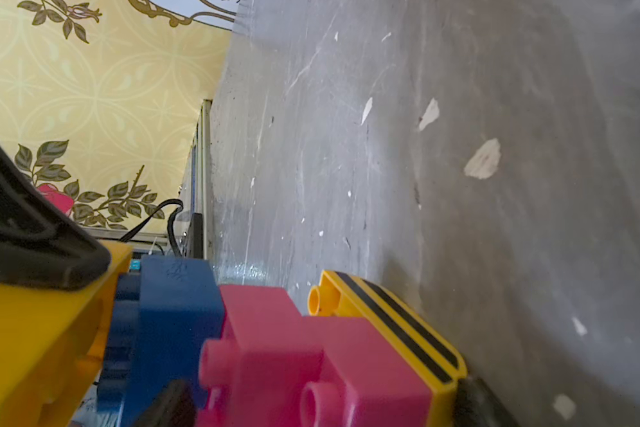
| L/R of the black-striped yellow brick @ (398,336) w.r.t. gripper | right |
| tool tip to the black-striped yellow brick @ (398,336) along axis | 0.006 m |
